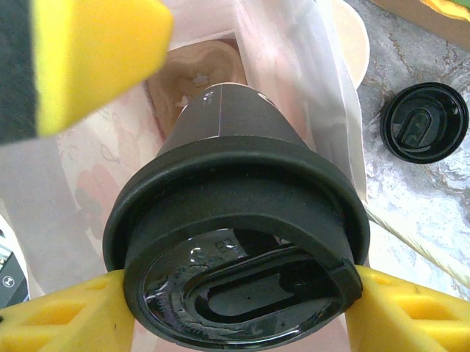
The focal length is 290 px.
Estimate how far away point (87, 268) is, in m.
0.149
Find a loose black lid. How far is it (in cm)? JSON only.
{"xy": [425, 122], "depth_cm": 33.2}
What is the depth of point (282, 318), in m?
0.091
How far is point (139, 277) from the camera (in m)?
0.077
